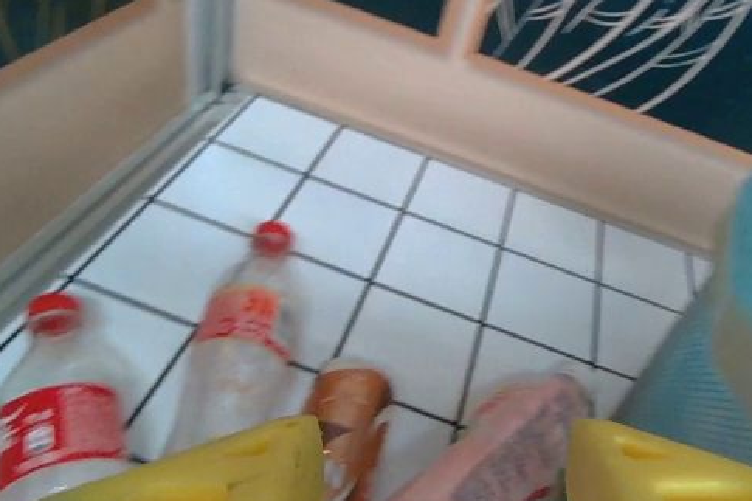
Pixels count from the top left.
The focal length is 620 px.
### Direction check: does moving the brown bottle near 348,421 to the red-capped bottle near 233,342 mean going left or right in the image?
Left.

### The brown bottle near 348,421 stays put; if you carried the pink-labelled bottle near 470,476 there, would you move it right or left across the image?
Left.

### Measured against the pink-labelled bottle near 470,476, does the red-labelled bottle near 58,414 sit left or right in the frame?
Left.

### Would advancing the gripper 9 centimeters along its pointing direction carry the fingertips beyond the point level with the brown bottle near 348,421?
No.

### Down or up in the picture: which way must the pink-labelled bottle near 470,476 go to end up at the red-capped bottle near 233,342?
Up.

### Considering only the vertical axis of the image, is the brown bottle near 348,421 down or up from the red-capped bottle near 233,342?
Down.

